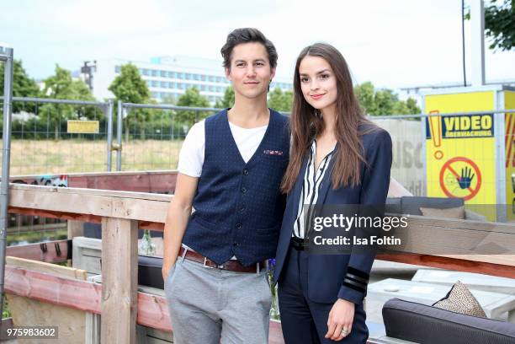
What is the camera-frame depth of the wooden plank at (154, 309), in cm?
278.5
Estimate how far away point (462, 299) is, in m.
2.217
